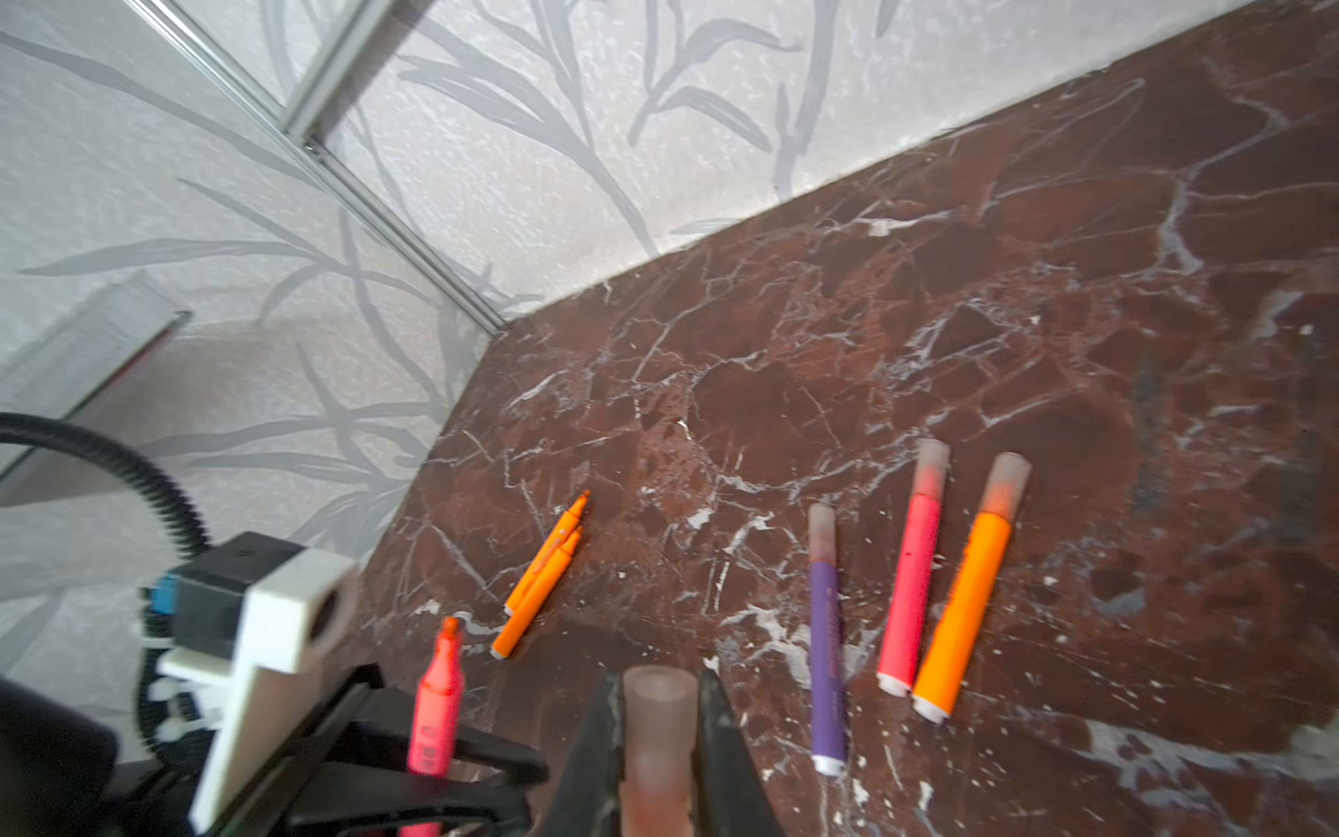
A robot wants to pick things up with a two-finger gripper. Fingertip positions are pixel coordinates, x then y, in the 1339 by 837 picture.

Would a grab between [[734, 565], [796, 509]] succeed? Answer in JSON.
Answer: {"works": false, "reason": "misses"}

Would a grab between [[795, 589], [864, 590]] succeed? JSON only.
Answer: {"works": true}

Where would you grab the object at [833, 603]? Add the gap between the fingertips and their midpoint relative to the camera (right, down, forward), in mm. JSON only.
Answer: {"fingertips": [[799, 624], [861, 624]], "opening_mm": 35, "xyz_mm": [100, 108, 267]}

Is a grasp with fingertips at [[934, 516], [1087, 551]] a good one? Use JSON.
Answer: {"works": false, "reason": "finger_hits_object"}

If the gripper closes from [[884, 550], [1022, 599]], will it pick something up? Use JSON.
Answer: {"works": true}

